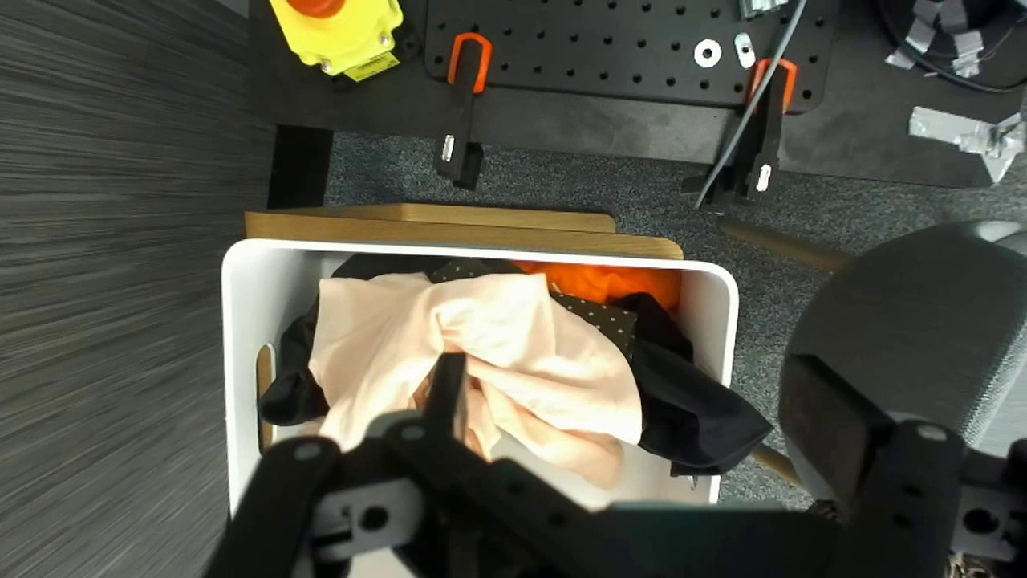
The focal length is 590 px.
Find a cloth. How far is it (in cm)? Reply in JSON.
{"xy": [554, 392], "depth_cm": 44.7}
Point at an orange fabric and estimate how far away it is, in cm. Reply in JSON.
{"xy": [597, 283], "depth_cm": 52.3}
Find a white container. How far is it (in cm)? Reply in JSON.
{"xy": [273, 270], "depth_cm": 50.4}
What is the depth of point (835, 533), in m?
0.09
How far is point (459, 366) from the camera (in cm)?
14.9
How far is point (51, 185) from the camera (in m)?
0.57
